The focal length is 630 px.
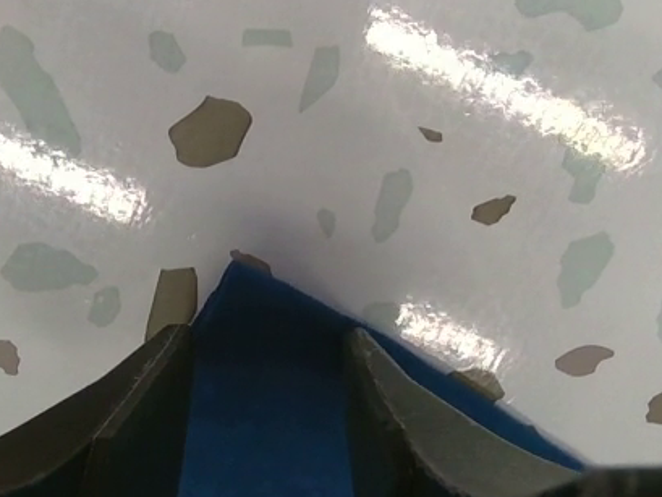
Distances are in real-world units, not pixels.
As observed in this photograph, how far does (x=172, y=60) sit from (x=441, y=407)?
90mm

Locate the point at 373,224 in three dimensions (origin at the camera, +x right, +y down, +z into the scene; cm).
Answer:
(1.0, -0.6, 14.8)

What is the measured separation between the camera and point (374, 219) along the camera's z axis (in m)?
0.15

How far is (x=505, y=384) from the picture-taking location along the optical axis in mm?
164

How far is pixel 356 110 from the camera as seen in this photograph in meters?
0.14

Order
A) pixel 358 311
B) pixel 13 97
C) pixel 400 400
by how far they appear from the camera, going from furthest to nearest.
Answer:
pixel 358 311, pixel 13 97, pixel 400 400

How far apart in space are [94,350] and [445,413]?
0.324ft

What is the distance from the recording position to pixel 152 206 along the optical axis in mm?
144

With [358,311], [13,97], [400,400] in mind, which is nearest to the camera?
[400,400]

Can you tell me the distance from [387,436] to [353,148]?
0.07 m

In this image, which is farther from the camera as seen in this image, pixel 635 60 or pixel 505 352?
pixel 505 352

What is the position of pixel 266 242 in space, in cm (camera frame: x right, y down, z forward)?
(-1.5, -0.2, 14.8)

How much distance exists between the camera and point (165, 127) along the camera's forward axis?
13.8cm

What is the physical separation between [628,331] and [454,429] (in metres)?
0.09

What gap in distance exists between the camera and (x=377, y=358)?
119mm

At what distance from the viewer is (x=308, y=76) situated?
0.14 m

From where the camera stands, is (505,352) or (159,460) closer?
(159,460)

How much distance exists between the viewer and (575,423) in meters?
0.17

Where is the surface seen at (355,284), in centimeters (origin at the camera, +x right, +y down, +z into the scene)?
(0.6, 0.9, 15.3)

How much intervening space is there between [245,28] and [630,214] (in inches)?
3.84

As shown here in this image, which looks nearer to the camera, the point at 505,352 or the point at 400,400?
the point at 400,400

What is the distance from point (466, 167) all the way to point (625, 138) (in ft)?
0.12

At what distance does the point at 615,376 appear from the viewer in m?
0.17
